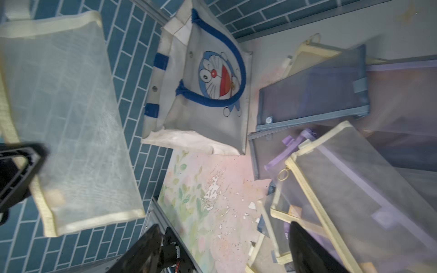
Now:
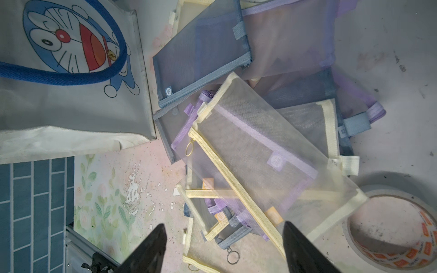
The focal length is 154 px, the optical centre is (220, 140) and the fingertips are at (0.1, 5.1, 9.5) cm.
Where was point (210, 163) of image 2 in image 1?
[302, 194]
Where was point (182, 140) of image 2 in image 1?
[276, 165]
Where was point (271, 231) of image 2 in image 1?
out of view
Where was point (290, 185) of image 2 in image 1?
[398, 248]
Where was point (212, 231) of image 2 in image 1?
[285, 256]
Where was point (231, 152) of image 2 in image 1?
[328, 192]
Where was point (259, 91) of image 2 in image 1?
[373, 144]
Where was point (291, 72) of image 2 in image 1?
[419, 135]
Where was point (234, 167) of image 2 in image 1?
[329, 207]
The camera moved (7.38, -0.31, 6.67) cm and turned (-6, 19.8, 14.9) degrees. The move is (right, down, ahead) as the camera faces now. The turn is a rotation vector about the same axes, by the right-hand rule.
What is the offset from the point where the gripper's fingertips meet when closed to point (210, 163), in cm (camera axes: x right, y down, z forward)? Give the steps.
In image 1: (302, 194)
Lens distortion: small
Without the rotation = (302, 194) rotated by (6, -19.8, -14.9) degrees = (249, 158)
Shift in x = 249 − 210 = 39 px
Pixels from centre = 249 − 220 = 29 px
Depth = (focal length × move right − pixels from centre × move ahead) / shift = (154 × 7.38 − 29 × 6.67) / 39 = (1136.52 − 193.43) / 39 = 943.09 / 39 = 24.2 cm
Right of the camera ≈ -1.5 cm
Down from the camera ≈ 3.4 cm
From the fingertips = (right, down, depth) − fingertips = (-1.5, 3.4, 24.2) − (0.1, 5.1, 9.5) = (-1.6, -1.7, 14.7) cm
Between the fingers? no
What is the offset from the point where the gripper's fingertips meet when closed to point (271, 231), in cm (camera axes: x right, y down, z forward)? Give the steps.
In image 1: out of view, so can't triangulate
Depth by eye ≈ 19.2 cm
Right of the camera ≈ 6.4 cm
Down from the camera ≈ 10.5 cm
From the fingertips = (right, down, depth) − fingertips = (6.4, 10.5, 19.2) − (0.1, 5.1, 9.5) = (6.3, 5.4, 9.7) cm
Between the fingers? no
